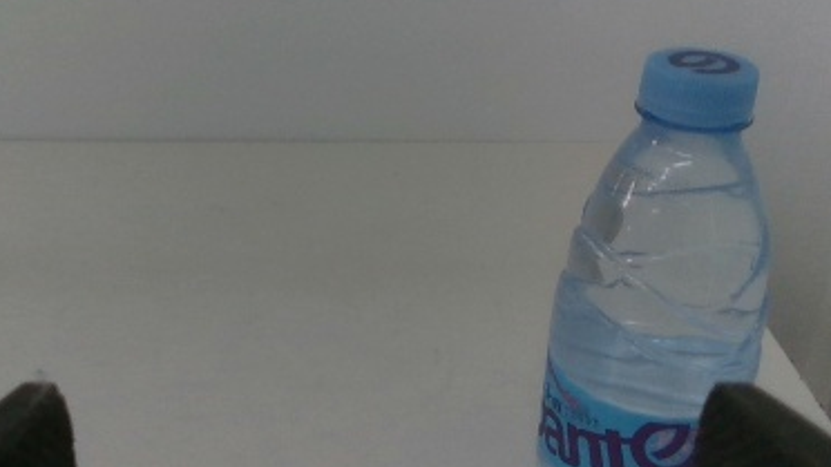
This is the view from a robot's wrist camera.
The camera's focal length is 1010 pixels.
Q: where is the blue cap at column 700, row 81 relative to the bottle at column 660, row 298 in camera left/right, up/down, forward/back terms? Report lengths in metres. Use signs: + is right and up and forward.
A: +0.004, +0.061, -0.022
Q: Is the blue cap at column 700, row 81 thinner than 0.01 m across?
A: no
